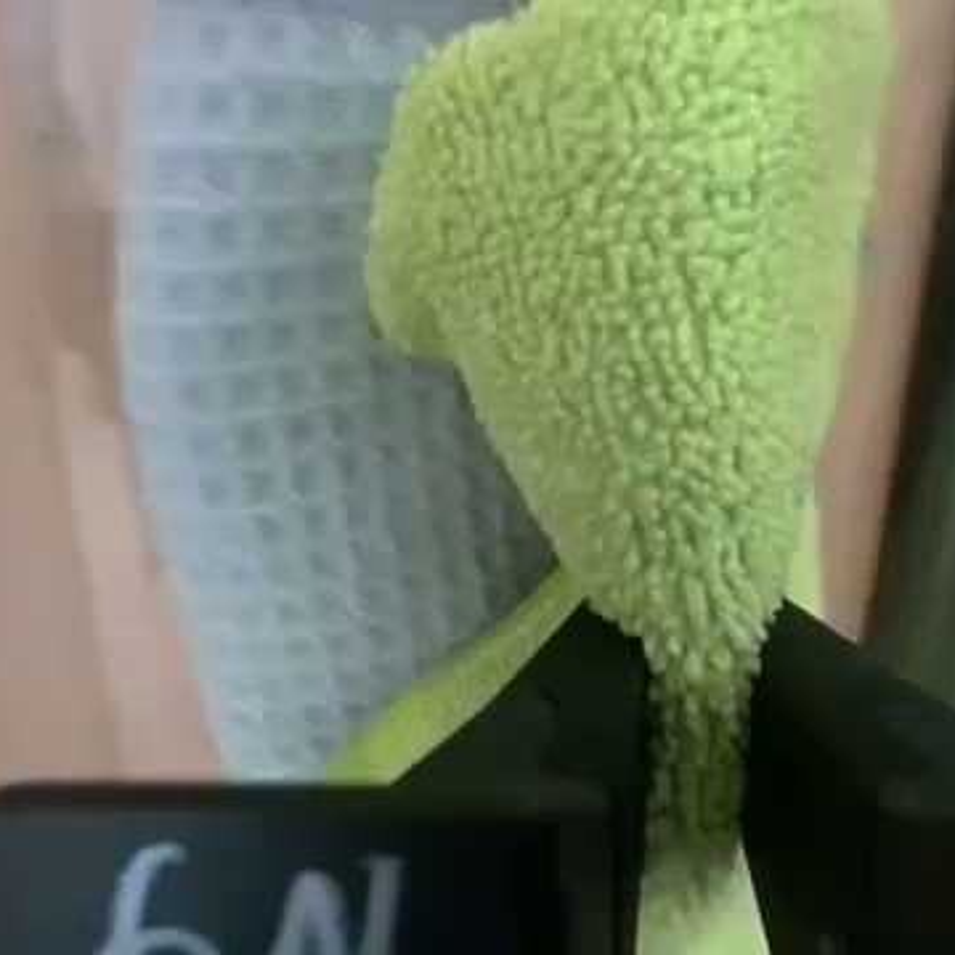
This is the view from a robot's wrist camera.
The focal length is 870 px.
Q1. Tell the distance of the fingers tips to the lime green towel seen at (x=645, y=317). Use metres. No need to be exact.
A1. The lime green towel seen at (x=645, y=317) is 0.04 m away.

